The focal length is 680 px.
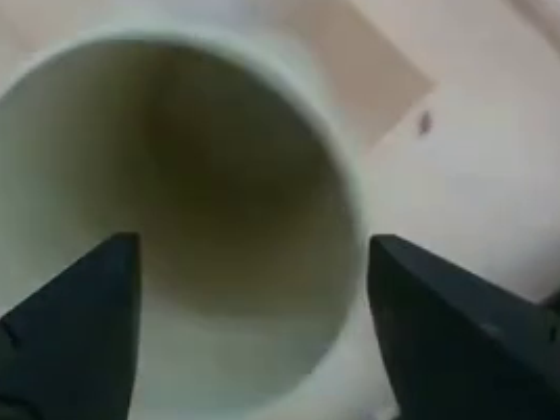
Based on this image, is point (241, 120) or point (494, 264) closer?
point (241, 120)

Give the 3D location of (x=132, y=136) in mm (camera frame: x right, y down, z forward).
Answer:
(-49, -24, 220)

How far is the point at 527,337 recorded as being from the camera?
0.077 metres

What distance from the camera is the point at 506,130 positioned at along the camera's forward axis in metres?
0.239

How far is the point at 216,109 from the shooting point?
23.3 centimetres

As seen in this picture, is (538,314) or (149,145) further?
(149,145)

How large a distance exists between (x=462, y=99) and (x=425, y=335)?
16.1cm

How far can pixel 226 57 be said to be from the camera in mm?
226

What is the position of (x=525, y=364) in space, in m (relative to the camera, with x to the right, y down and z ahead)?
(0.024, 0.015, 0.071)

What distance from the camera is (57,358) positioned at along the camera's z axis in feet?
0.212

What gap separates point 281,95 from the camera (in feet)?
0.763

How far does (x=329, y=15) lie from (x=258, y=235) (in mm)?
79

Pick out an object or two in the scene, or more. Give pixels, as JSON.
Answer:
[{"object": "small cream-yellow cup", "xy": [161, 207]}]

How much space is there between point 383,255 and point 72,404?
5.4 centimetres

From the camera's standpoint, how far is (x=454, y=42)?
0.230 m

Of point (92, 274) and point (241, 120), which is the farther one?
point (241, 120)

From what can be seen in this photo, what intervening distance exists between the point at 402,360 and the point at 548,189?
0.167 metres

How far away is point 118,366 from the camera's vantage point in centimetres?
8.5
